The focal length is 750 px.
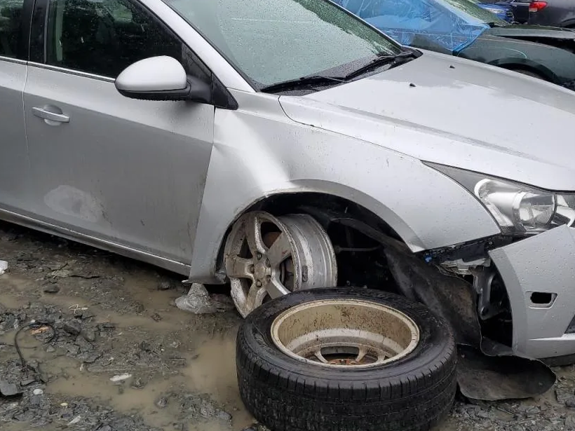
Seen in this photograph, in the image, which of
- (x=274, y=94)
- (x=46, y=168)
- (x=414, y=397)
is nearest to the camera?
(x=414, y=397)

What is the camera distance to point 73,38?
3.78m

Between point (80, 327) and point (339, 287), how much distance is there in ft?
4.32

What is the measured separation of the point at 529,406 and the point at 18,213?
2778mm

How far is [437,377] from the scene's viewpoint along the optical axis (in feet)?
8.79

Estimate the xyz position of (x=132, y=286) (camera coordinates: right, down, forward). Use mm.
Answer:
(-838, 381, 4044)

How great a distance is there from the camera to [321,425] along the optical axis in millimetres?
2634

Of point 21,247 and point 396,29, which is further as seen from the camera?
point 396,29

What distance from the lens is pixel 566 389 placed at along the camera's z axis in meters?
3.10

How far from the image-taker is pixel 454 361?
2.77 m

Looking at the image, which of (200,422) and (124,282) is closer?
(200,422)

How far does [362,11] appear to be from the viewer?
26.5 feet

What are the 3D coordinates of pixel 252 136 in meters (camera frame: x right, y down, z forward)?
(-0.15, -0.34, 3.20)

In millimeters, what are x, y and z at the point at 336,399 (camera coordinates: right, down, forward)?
(164, 616, 2580)

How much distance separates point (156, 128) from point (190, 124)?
0.63 ft

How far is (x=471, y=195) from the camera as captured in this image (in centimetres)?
283

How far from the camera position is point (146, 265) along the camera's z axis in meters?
4.26

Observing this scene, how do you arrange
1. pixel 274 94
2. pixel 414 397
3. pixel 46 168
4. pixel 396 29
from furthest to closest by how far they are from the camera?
pixel 396 29 > pixel 46 168 > pixel 274 94 > pixel 414 397

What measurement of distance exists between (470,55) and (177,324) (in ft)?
15.5

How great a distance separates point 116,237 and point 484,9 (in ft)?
21.9

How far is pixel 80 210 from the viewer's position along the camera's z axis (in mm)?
3835

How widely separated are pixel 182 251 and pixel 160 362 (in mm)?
523
